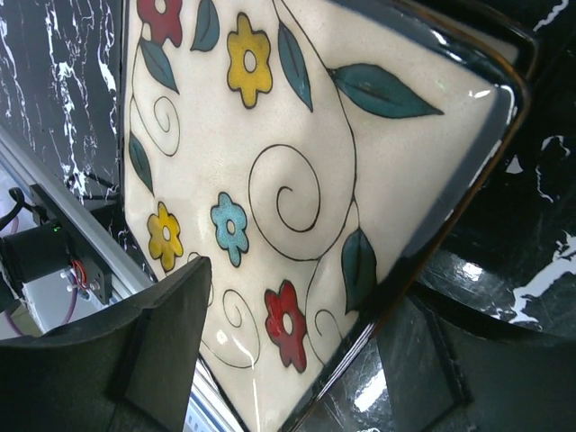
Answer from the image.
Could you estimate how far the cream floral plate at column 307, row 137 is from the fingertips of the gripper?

5.4 cm.

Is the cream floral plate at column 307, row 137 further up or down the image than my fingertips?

Up.

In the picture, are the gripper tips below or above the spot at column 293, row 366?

Above.

